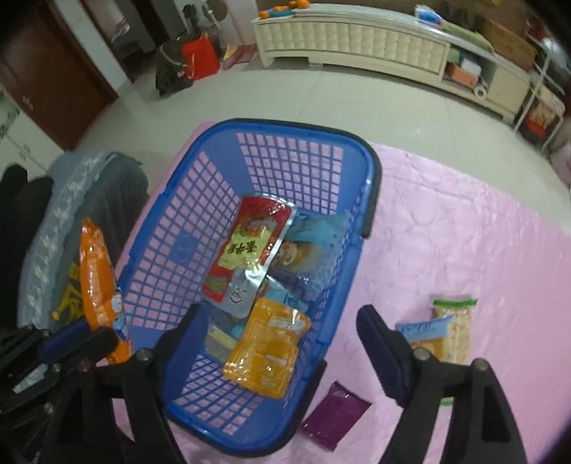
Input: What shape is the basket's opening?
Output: A rectangle with rounded corners
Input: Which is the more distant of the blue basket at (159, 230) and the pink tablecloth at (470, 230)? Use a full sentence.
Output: Looking at the blue basket at (159, 230) and the pink tablecloth at (470, 230), the one further back is the pink tablecloth.
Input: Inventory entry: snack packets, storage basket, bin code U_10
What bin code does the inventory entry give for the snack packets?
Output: U_10
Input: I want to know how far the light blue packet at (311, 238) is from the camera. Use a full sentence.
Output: The light blue packet at (311, 238) has a depth from the camera of 22.2 cm.
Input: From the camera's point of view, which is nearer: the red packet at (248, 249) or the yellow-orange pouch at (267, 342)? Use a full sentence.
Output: Of the red packet at (248, 249) and the yellow-orange pouch at (267, 342), nearest the camera position is the yellow-orange pouch.
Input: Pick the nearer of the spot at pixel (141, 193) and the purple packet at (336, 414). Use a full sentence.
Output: Between the spot at pixel (141, 193) and the purple packet at (336, 414), the lens is nearest to the purple packet at (336, 414).
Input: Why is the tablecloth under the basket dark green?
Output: The tablecloth isn't dark green; it is pale pink.
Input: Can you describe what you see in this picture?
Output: A blue plastic basket holding several snack packets sits on a pink-covered table, with more packets around it, black gripper parts in view and low white shelving in the background.
